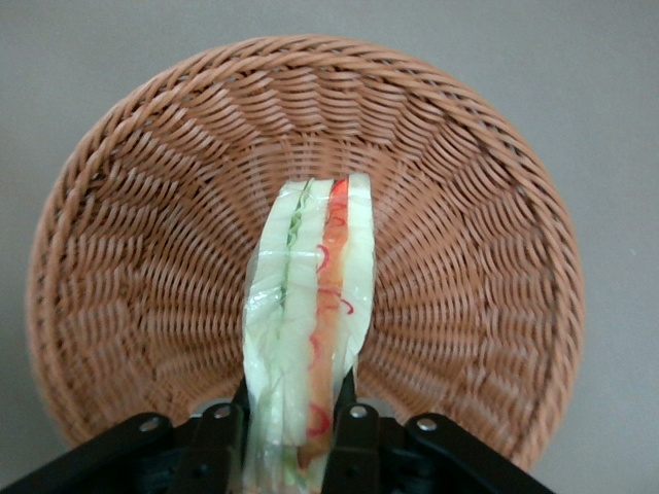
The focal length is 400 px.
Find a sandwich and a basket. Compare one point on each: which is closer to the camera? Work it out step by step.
Sandwich: at (309, 329), depth ≈ 14.2 cm
Basket: at (135, 258), depth ≈ 24.3 cm
Depths: 14.2 < 24.3
Closer: sandwich
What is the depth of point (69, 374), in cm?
21.8
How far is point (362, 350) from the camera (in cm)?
25.5
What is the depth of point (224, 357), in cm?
25.4
